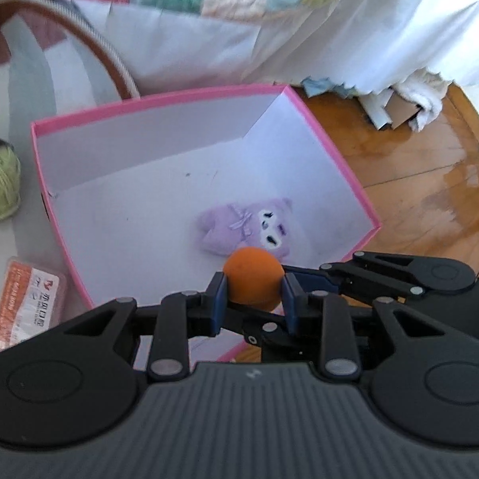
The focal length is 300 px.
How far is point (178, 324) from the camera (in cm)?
8.0
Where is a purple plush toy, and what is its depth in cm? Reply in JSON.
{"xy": [231, 227], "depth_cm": 30.1}
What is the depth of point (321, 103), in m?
0.582
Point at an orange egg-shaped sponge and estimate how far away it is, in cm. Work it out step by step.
Location: (253, 274)
Edges: (246, 305), (261, 249)
Size in the image = √((261 - 246)² + (305 - 249)²) = 58 px
True size ≈ 2.9 cm
Distance from the camera = focal length · true size / size in the image = 300 · 2.9 / 58 = 15.0 cm
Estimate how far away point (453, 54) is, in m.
0.404
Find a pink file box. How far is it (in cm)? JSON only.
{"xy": [129, 173], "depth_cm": 30.6}
